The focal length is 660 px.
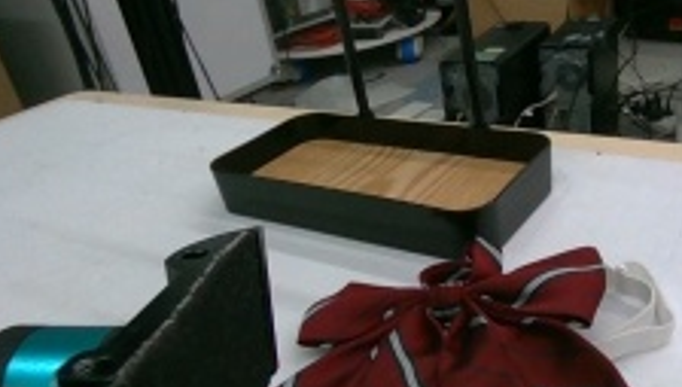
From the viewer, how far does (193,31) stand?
255.4cm

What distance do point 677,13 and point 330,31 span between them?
150.3 centimetres

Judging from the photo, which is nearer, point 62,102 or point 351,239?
point 351,239

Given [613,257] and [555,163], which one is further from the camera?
[555,163]

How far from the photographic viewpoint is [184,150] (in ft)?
1.83

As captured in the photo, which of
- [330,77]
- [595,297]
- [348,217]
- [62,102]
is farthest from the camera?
[330,77]

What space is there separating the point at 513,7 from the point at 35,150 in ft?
7.77

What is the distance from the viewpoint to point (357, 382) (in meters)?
0.25

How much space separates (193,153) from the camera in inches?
21.55

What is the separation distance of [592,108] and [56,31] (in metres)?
1.68

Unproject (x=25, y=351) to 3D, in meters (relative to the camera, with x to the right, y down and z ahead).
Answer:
(-0.035, 0.018, 0.080)

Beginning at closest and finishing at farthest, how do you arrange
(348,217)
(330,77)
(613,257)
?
(613,257) → (348,217) → (330,77)

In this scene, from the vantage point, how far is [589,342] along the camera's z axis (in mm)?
229

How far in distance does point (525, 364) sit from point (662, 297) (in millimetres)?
68

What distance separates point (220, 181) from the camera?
1.381 feet

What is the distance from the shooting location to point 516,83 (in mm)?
1680

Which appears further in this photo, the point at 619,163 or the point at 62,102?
the point at 62,102

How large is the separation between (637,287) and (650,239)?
0.203 ft

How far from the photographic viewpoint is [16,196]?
1.769ft

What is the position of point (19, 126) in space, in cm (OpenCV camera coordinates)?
(-31.4, -6.5, 73.2)

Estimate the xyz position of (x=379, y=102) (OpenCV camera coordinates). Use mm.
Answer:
(160, -356, 2638)

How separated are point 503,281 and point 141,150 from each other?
15.70 inches

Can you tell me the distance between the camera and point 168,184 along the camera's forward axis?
1.624ft
